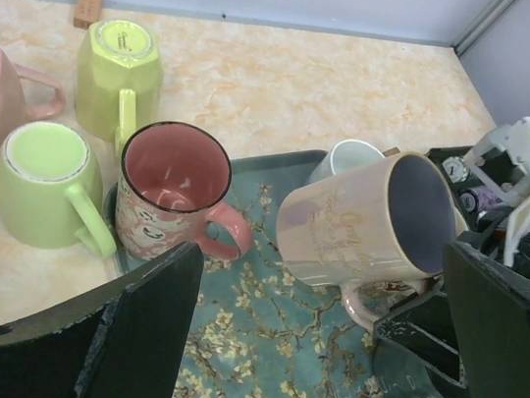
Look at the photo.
The vertical direction in the picture that takes the pale green mug at (46, 172) to the lime mug at (119, 59) is up.
For horizontal centring in the image, the pale green mug at (46, 172) has to move to the right.
